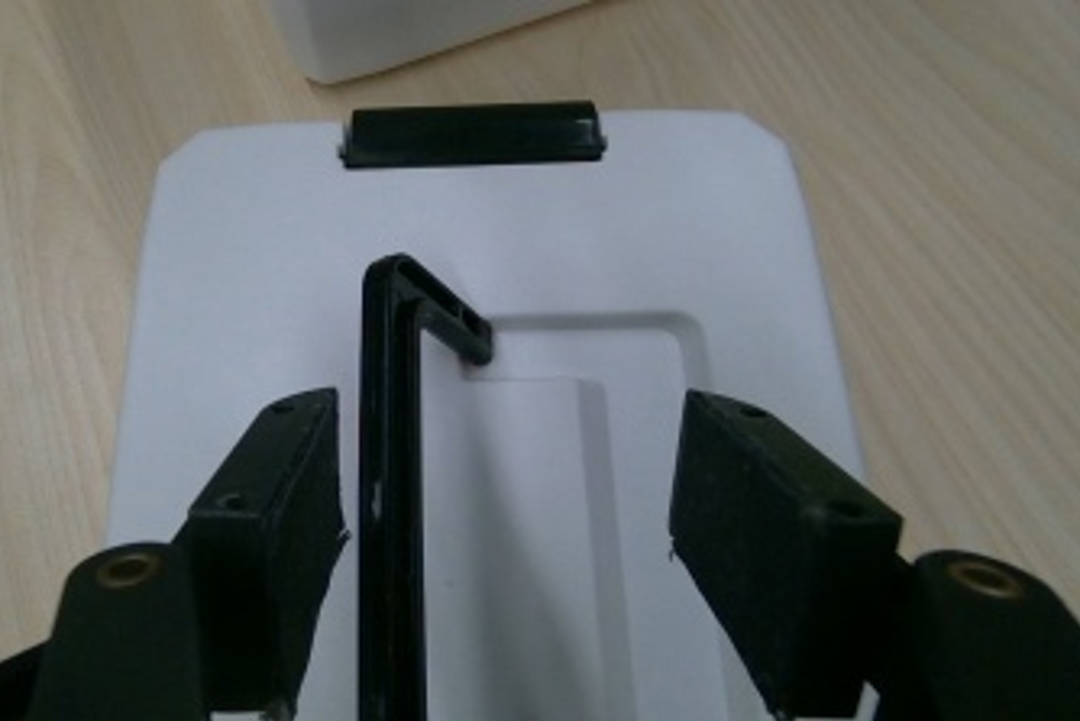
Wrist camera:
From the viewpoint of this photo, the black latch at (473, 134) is 18.7 cm away.
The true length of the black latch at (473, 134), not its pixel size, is 6.8 cm.
